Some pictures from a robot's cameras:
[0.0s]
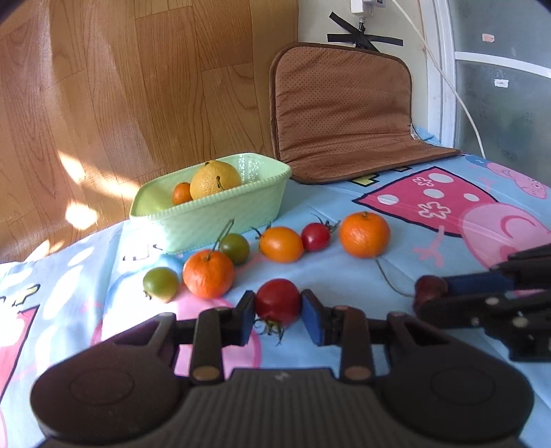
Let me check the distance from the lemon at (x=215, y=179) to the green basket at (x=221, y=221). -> The straight-line distance between the lemon at (x=215, y=179) and the green basket at (x=221, y=221) is 73 mm.
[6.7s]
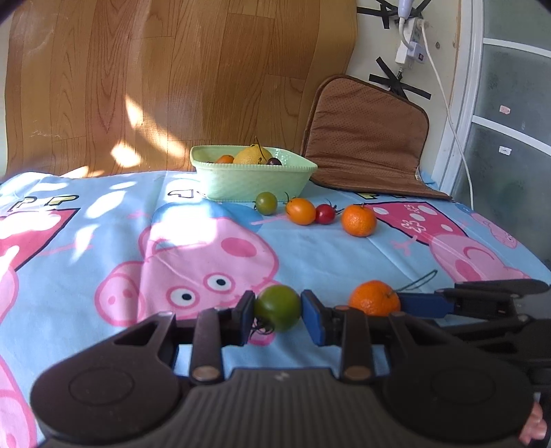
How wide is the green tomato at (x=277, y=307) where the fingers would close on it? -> The true width of the green tomato at (x=277, y=307) is 27 mm.
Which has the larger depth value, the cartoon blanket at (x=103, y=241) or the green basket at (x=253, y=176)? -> Comparing how far the cartoon blanket at (x=103, y=241) and the green basket at (x=253, y=176) are from the camera, the farther is the green basket.
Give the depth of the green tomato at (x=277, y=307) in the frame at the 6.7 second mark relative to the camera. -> The green tomato at (x=277, y=307) in the frame at the 6.7 second mark lies at roughly 140 mm from the camera.
